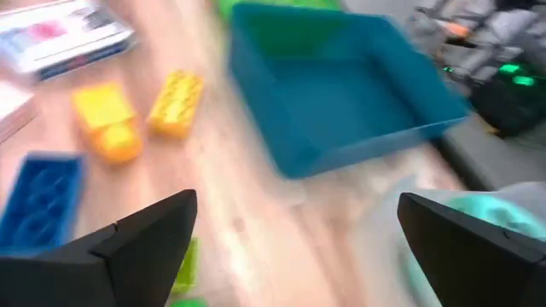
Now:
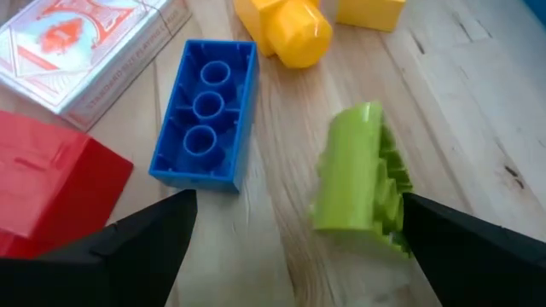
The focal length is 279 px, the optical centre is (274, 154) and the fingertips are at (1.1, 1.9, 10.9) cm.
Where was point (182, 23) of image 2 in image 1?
[27, 121]
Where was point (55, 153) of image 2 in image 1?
out of view
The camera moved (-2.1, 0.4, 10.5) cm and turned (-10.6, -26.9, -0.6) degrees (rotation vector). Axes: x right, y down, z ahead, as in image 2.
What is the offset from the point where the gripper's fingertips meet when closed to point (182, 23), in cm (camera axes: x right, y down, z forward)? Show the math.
Same point in image 1: (27, 121)
Lens distortion: small
Without the rotation = (27, 121) rotated by (10.6, 26.9, 0.6) degrees = (198, 79)
Shift in y = 79 - 23 = 56 px
Pixels from centre = 79 - 154 = -75 px
Depth = (focal length × move down - pixels from centre × move ahead) / shift = (279 × 0.4 - (-75) × 10.5) / 56 = (111.6 - (-787.5)) / 56 = 899.1 / 56 = 16.1 cm
Right of the camera = (x - centre x) × depth / focal length = (182 - 274) × 16.1 / 279 = -5.3 cm
Down from the camera = (y - centre y) × depth / focal length = (23 - 154) × 16.1 / 279 = -7.6 cm
Offset = (right, down, depth) - fingertips = (-5.3, -7.6, 16.1) - (1.1, 1.9, 10.9) = (-6.4, -9.5, 5.2) cm
Between the fingers? no
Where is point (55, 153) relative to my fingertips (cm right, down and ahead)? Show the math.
Same point in image 1: out of view, so can't triangulate
Depth ≈ 10.0 cm
Right of the camera = (x - centre x) × depth / focal length = (55 - 274) × 10.0 / 279 = -7.8 cm
Down from the camera = (y - centre y) × depth / focal length = (153 - 154) × 10.0 / 279 = 0.0 cm
Offset = (right, down, depth) - fingertips = (-7.8, 0.0, 10.0) - (1.1, 1.9, 10.9) = (-8.9, -1.9, -0.9) cm
Between the fingers? no
